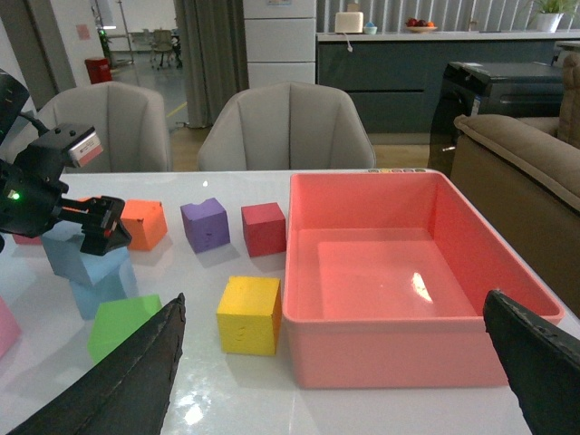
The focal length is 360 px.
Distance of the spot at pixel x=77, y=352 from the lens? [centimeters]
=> Maybe 41.8 centimeters.
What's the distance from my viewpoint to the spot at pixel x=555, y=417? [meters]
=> Maybe 0.076 meters.
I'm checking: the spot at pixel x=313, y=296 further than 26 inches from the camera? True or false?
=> false
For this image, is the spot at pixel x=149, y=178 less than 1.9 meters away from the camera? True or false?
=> true
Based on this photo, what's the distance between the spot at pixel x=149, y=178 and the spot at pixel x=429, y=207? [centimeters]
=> Best guess: 63.2 centimeters.
